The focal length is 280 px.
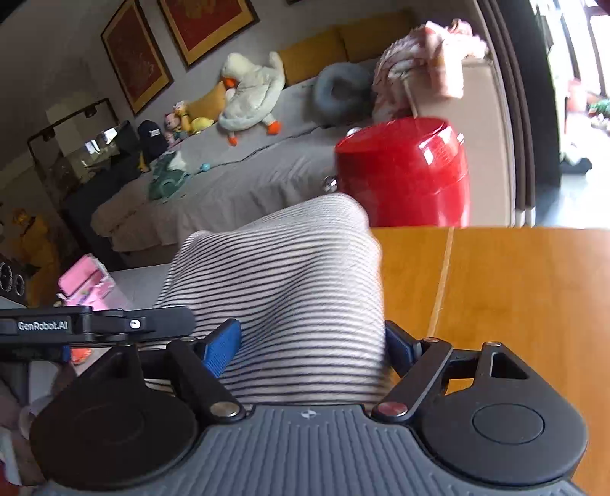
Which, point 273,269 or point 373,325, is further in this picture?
point 273,269

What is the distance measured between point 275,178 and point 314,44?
2.973 ft

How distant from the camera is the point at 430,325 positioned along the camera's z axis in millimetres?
166

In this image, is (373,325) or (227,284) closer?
(373,325)

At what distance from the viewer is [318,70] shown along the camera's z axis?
1258 mm

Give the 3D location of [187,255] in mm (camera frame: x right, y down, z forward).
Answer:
(-86, -2, 192)

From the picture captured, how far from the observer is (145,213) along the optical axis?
146.1 cm

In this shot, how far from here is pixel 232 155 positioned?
1623 mm

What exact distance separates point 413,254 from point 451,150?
0.292 metres

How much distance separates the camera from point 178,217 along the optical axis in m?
1.263

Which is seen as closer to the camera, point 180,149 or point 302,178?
point 302,178

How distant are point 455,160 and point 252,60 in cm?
155.9

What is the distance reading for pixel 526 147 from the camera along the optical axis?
26.52 inches

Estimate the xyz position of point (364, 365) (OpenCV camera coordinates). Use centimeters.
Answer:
(2.1, 4.0, 10.1)

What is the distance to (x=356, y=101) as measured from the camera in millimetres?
1098

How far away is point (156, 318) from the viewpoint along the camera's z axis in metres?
0.134

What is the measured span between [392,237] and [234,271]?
0.519 feet

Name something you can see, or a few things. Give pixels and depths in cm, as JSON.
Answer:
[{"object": "table", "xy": [515, 290], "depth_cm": 15.5}]
